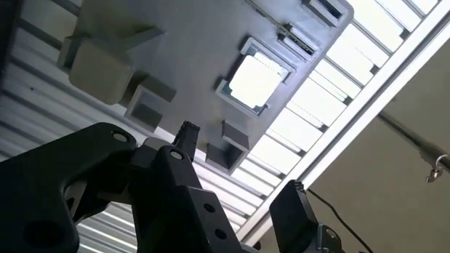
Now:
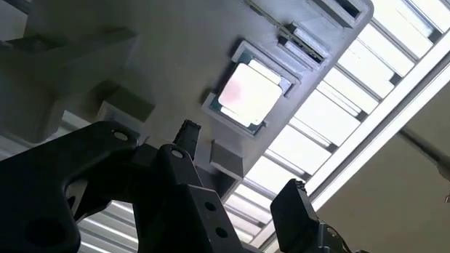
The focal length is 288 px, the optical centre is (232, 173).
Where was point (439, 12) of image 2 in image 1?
[407, 15]
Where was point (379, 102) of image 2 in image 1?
[361, 89]
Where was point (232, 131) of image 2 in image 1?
[240, 112]
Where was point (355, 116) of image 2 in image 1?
[342, 101]
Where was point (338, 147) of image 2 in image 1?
[328, 127]
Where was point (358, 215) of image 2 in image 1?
[354, 209]
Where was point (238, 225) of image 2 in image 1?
[242, 197]
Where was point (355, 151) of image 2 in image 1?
[342, 131]
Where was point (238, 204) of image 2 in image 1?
[243, 177]
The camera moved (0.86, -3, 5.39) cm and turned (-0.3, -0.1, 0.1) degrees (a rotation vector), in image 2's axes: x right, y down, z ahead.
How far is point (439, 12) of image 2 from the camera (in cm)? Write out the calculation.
Match in image 1: (407, 15)
Lens distortion: small
Without the rotation = (407, 15) rotated by (0.3, 0.1, -0.1) degrees = (408, 13)
Disparity in x = 408 - 439 = -31 px
Pixels from centre = 408 - 232 = 176 px
Depth = (focal length · move right - pixels from centre · move ahead) / disparity = (288 · 0.86 - 176 · 5.39) / (-31) = (247.68 - 948.64) / (-31) = -700.96 / (-31) = 22.6 cm
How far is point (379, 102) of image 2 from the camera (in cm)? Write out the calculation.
Match in image 1: (361, 89)
Lens distortion: small
Without the rotation = (361, 89) rotated by (0.3, 0.1, -0.1) degrees = (362, 87)
Disparity in x = 362 - 379 = -17 px
Pixels from centre = 362 - 232 = 130 px
Depth = (focal length · move right - pixels from centre · move ahead) / disparity = (288 · 0.86 - 130 · 5.39) / (-17) = (247.68 - 700.7) / (-17) = -453.02 / (-17) = 26.6 cm
